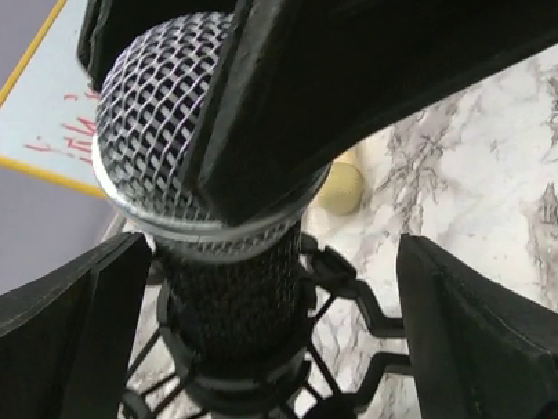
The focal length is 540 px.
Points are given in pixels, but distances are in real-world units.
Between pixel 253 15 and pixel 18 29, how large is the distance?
0.642 meters

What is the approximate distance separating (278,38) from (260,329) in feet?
0.291

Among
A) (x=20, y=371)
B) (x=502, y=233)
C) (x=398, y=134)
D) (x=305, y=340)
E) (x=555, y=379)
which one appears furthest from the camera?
(x=398, y=134)

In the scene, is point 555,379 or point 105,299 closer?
point 555,379

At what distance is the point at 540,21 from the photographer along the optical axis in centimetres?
9.0

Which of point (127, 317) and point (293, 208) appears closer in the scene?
point (293, 208)

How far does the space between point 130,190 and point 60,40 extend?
0.475 meters

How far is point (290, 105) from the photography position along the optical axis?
0.082m

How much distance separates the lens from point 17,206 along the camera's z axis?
2.029 ft

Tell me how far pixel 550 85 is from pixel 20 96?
0.472m

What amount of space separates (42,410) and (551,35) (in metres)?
0.107

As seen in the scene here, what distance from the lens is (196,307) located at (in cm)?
13.4

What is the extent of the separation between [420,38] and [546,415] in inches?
2.38

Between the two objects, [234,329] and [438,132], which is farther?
[438,132]

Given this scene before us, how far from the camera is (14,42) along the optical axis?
61.3 cm

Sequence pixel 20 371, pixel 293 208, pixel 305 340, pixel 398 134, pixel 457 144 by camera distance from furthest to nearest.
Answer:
pixel 398 134
pixel 457 144
pixel 305 340
pixel 293 208
pixel 20 371

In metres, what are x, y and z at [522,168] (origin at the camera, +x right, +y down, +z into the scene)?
(0.207, -0.035, 0.450)

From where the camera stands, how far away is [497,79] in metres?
0.523

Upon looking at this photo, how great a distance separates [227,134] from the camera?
80 mm

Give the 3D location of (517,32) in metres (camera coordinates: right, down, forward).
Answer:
(0.041, -0.030, 0.090)

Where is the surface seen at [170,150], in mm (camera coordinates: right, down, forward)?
(-19, -11, 96)

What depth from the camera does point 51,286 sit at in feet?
0.345

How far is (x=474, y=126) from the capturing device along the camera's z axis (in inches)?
19.79
